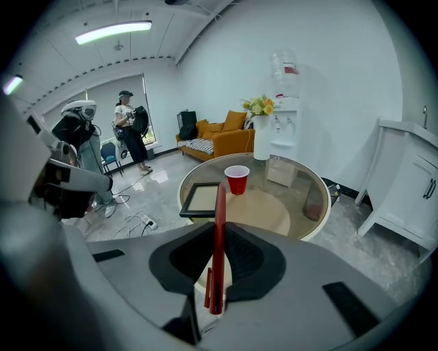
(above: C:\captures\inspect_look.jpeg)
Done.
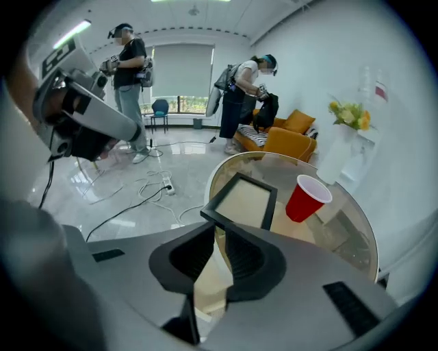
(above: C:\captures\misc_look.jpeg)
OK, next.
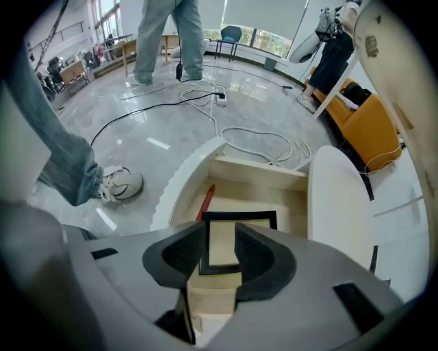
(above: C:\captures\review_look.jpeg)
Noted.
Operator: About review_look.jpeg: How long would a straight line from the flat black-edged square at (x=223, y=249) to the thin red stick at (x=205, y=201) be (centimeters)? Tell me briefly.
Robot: Around 9.5 cm.
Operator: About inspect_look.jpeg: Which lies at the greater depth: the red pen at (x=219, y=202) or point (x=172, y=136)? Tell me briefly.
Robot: Point (x=172, y=136) is further away.
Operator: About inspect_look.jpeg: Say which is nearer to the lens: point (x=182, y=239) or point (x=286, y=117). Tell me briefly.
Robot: Closer: point (x=182, y=239)
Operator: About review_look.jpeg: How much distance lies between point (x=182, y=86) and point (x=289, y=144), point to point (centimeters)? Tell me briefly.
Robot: It comes to 81.6 cm.
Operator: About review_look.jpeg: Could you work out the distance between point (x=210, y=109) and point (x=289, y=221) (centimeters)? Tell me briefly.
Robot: Around 58.0 cm, point to point.
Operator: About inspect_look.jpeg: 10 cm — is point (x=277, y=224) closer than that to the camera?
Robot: no
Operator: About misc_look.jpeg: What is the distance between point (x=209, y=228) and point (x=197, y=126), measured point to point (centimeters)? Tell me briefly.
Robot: Roughly 309.4 cm.
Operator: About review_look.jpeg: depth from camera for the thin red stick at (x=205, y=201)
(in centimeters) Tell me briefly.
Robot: Approximately 19.7 cm.
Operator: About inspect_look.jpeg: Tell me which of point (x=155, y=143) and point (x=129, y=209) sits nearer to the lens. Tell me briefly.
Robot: point (x=129, y=209)
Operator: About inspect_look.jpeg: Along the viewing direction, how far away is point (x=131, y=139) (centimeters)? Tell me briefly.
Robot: Estimated at 131.7 cm.
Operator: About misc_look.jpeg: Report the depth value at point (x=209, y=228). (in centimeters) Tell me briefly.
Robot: That's 9.4 cm.
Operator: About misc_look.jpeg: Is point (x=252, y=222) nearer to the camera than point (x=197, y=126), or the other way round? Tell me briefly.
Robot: Going with point (x=252, y=222).
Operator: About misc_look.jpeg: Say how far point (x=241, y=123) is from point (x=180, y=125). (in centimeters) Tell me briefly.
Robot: roughly 189.2 cm
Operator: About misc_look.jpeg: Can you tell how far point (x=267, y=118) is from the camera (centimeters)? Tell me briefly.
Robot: I'd estimate 104.5 cm.
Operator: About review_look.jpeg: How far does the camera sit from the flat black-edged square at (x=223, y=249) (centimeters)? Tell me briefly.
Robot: About 15.7 cm.
